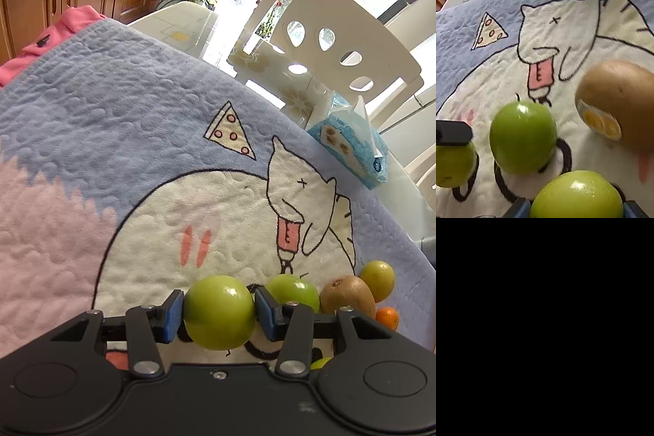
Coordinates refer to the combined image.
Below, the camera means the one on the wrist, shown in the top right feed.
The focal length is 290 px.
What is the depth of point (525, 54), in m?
0.268
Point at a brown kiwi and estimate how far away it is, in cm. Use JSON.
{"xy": [630, 104], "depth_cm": 15.8}
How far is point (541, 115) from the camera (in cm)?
19.6
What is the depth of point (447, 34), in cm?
34.3
